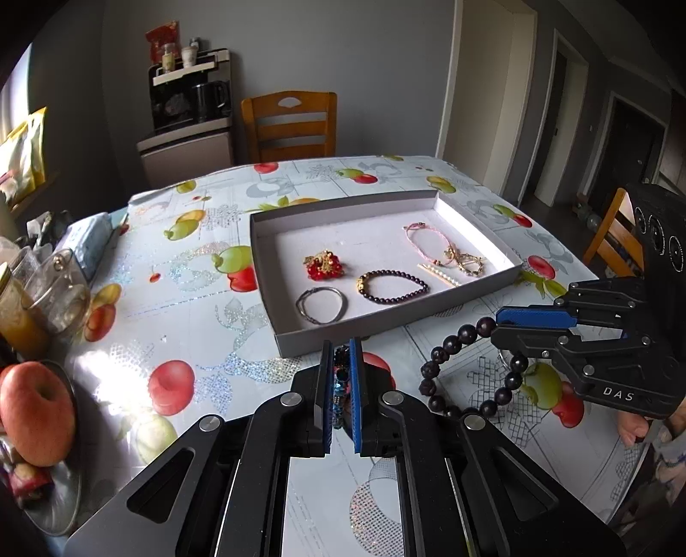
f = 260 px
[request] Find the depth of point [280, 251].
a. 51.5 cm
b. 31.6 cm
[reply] b.
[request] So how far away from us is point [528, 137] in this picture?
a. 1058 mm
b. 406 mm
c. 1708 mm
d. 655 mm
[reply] c.
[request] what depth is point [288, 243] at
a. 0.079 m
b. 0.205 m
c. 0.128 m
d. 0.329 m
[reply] d.
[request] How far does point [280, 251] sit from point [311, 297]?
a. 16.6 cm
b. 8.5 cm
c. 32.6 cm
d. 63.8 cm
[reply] b.
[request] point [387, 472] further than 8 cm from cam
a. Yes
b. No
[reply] a.
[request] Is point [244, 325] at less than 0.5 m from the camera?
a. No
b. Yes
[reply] b.
